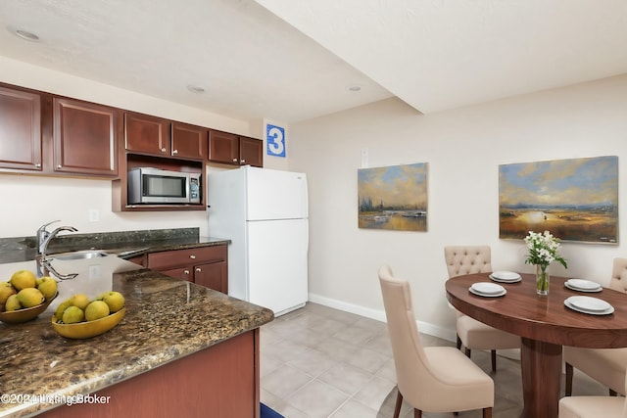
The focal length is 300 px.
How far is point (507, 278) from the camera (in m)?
2.102
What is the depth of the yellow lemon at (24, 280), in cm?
101.3
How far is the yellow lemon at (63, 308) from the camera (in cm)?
84.7
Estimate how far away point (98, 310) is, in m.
0.837
